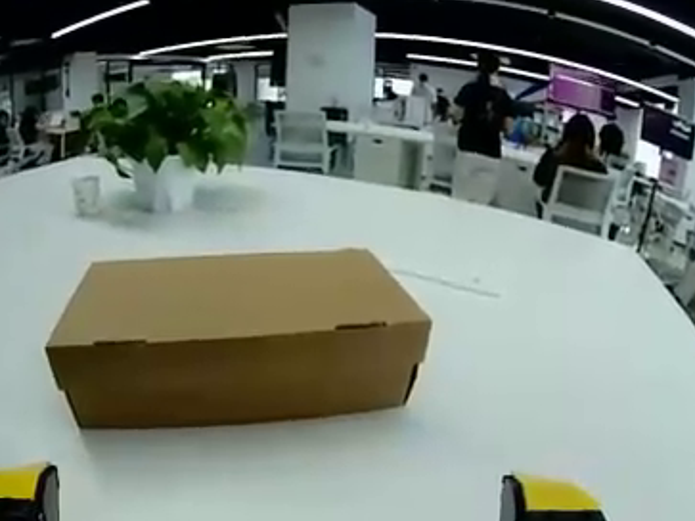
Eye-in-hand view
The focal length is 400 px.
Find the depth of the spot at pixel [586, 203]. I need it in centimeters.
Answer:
234.2 centimeters.
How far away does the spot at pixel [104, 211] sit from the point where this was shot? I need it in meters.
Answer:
0.815 meters.
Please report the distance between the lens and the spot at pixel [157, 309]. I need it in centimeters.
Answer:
28.9 centimeters.
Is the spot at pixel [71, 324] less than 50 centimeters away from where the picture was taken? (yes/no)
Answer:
Yes.
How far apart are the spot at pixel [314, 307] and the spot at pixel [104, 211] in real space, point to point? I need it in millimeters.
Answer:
745 millimeters.
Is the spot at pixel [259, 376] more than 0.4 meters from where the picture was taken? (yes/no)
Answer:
No.
